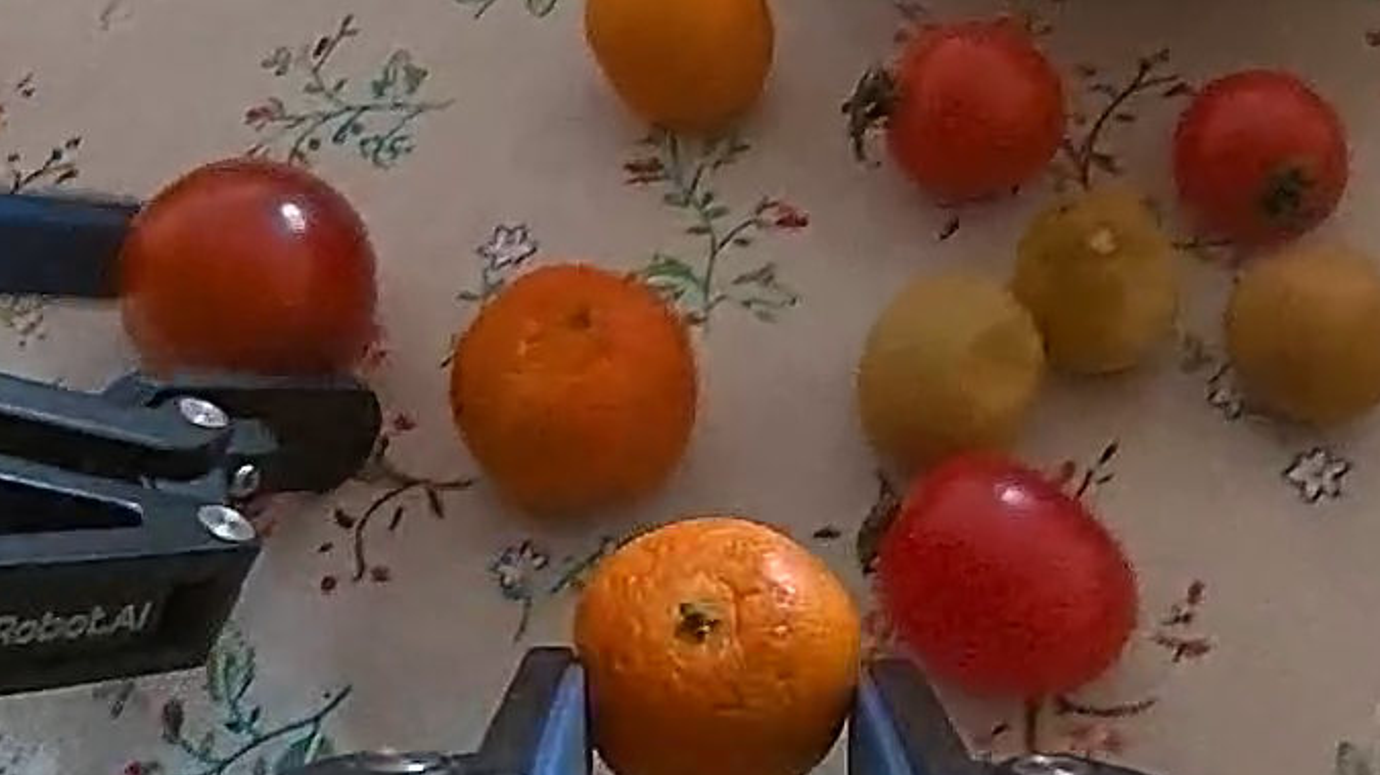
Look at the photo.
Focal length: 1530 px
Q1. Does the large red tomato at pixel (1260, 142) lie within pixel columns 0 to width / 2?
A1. no

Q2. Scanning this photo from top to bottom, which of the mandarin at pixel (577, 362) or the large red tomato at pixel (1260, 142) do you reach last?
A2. the mandarin

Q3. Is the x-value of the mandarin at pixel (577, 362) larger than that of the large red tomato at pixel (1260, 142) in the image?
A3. no

